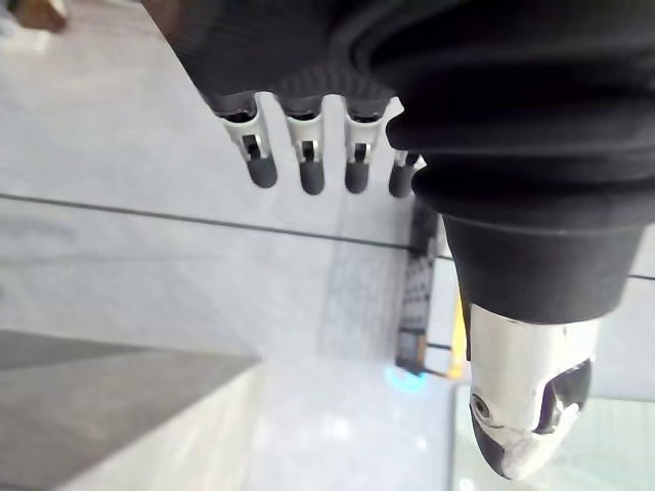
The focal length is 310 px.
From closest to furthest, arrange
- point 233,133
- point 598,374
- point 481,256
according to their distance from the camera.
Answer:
point 481,256 → point 233,133 → point 598,374

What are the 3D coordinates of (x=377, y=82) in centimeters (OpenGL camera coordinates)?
(1.0, 4.1, -7.3)

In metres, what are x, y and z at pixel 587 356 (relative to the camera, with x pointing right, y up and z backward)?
(0.060, -0.024, -0.073)

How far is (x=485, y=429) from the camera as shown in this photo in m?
0.089

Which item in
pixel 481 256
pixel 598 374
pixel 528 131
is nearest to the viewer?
pixel 528 131

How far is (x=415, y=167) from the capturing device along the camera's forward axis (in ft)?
0.494

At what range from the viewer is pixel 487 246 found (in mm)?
67

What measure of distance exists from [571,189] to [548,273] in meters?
0.018

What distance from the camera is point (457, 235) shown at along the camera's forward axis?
0.073m

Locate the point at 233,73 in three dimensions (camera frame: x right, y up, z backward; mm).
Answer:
(-27, 47, -80)

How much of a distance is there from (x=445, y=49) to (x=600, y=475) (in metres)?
0.713

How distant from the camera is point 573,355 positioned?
71 mm

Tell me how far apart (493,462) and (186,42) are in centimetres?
13.9

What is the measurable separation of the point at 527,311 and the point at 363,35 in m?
0.067

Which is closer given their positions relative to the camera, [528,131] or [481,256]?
[528,131]

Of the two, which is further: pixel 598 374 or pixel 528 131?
pixel 598 374

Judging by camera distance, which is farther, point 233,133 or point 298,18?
point 233,133

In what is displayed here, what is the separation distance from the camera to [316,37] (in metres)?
0.063

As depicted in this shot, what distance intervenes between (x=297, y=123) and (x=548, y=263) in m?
0.108

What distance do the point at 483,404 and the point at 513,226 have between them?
5.6 centimetres

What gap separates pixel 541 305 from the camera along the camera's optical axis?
67mm

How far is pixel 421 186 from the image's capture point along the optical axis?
74 millimetres

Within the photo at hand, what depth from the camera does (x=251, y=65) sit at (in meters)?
0.076
